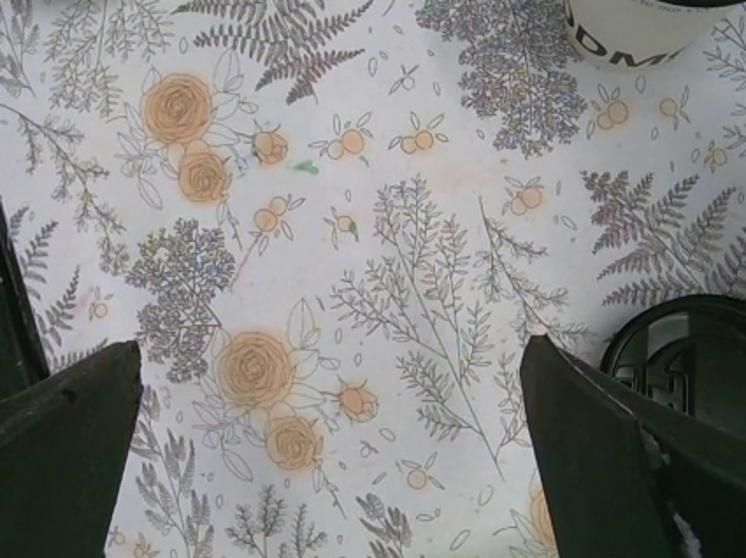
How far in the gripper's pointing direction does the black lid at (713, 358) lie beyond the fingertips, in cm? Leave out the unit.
8.6
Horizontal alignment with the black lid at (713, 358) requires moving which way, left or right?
right
